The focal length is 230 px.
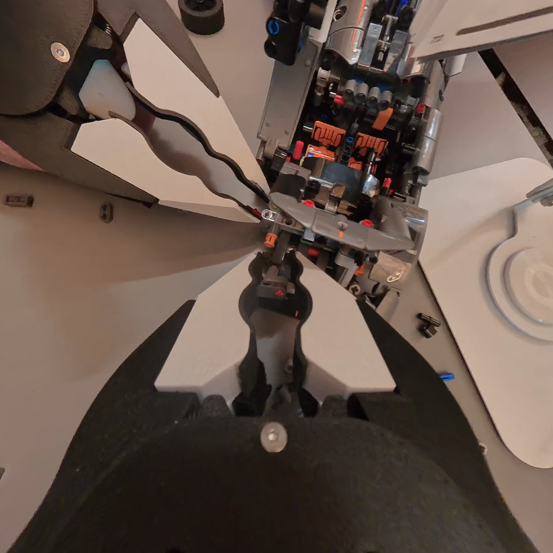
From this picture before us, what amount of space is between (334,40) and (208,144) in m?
0.112

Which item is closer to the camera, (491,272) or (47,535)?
(47,535)

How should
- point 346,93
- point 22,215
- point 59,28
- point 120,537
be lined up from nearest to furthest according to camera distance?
point 120,537 < point 59,28 < point 346,93 < point 22,215

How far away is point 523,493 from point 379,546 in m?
0.218

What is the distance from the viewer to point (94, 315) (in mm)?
163

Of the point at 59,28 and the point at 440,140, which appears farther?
the point at 440,140

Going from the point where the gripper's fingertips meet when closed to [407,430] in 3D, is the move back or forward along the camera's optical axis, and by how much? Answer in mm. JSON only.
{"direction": "back", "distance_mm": 98}

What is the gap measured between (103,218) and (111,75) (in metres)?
0.097

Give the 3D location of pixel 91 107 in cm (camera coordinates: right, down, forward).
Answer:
(-9.3, -8.5, 11.7)

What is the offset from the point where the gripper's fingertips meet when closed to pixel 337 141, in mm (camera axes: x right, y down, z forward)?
(46, -89, 25)

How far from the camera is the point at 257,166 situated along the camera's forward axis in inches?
5.74

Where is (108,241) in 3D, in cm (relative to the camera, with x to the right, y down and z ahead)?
(-12.8, -2.7, 17.7)

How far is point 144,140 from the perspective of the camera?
117mm

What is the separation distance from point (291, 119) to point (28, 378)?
0.791ft

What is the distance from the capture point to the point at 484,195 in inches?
8.19

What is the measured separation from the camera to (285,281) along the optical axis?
14.8cm

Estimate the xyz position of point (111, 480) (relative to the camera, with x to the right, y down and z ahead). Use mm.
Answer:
(-31, 38, 43)

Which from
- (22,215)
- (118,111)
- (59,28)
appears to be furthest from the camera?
(22,215)

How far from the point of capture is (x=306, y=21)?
10.1cm

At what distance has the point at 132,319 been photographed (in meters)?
0.165

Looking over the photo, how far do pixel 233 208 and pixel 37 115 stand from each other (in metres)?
0.093

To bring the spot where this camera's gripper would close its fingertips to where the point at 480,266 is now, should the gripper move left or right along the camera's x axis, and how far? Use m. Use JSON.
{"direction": "right", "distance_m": 0.167}

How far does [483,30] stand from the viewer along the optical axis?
0.069 m

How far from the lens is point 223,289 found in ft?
0.328

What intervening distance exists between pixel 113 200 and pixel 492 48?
1.401ft

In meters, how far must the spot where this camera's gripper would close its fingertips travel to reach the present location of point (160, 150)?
0.143

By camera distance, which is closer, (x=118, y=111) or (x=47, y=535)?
(x=47, y=535)
